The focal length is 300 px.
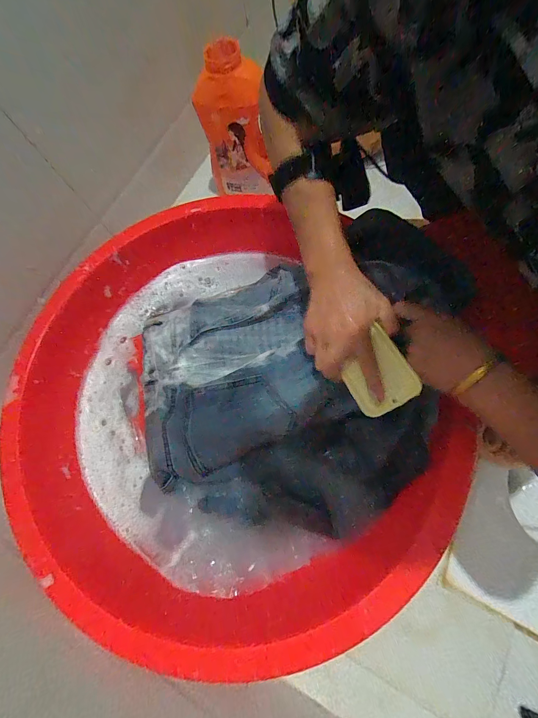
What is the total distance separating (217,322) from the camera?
1.538ft

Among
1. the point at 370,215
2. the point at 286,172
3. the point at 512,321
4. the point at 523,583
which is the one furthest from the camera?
the point at 523,583

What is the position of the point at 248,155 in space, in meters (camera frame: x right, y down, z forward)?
(-0.040, -0.394, 0.578)

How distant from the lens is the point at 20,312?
515 mm

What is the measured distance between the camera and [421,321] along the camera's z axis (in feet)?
1.014

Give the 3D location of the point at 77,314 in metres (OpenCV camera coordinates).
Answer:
(-0.328, -0.076, 0.512)

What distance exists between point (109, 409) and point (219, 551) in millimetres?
295

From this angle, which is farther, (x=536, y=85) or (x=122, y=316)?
(x=122, y=316)

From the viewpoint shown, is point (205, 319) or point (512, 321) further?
point (205, 319)

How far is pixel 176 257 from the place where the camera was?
0.565m

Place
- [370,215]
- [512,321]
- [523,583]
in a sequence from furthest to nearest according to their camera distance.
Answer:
[523,583] > [370,215] > [512,321]

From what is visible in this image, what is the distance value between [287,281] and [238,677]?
0.468 metres

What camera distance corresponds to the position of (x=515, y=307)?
0.880ft

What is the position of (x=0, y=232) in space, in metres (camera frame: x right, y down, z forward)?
(-0.415, -0.195, 0.461)

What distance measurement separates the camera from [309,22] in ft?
0.750

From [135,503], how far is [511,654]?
1.936 feet

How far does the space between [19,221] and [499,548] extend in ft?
3.060

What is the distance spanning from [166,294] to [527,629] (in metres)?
0.787

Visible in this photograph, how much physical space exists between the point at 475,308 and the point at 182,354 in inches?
15.50

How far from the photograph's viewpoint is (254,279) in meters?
0.594

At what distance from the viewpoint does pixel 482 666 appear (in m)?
0.422

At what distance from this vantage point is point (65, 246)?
0.534 metres

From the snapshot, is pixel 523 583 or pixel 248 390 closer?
pixel 248 390
